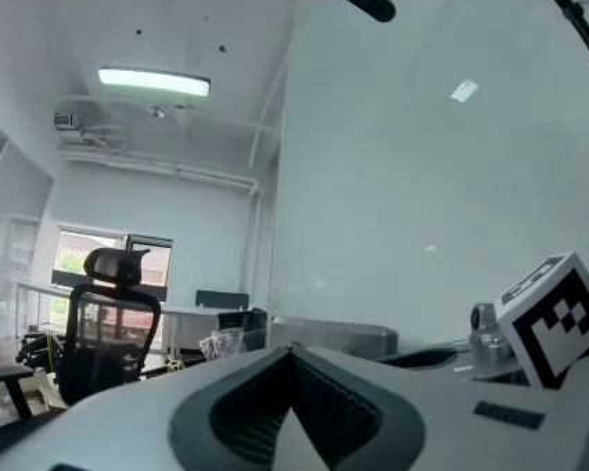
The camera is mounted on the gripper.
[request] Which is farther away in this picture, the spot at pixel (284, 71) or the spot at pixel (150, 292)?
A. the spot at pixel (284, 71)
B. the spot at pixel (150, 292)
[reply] B.
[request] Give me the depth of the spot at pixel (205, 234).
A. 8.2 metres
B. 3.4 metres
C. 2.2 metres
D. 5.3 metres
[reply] B.
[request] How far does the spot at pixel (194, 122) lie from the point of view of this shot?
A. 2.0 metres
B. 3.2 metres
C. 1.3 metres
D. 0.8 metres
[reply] B.
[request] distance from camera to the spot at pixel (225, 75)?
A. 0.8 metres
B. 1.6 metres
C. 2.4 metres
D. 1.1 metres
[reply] C.
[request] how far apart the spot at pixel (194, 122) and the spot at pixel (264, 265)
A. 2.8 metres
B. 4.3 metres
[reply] A.
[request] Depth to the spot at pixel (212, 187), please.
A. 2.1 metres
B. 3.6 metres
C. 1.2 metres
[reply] B.
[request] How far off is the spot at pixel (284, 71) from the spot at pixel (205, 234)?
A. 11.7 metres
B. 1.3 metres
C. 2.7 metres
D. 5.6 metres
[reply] C.
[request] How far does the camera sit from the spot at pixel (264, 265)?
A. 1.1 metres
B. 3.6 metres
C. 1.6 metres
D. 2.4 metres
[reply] B.
